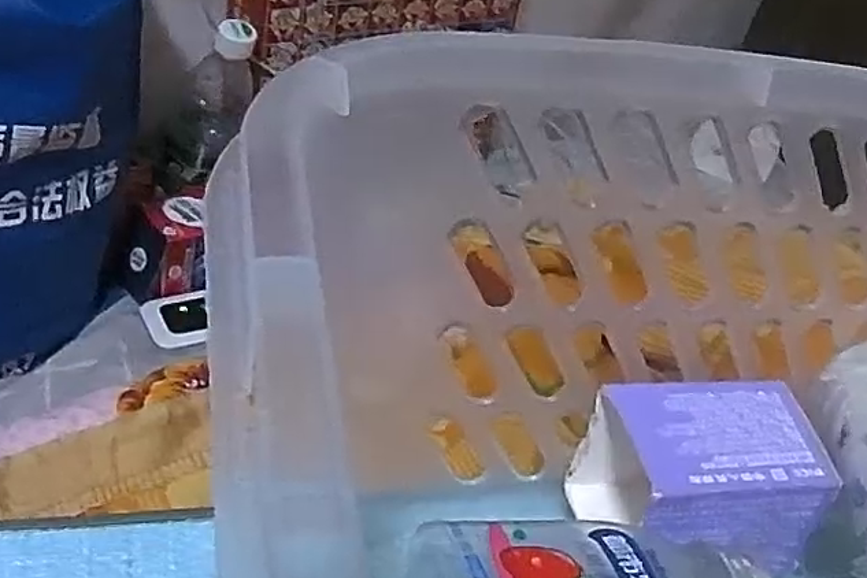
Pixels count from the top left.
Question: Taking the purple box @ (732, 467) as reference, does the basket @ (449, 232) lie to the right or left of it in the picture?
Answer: left

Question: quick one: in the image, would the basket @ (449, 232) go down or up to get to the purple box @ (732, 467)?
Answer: down

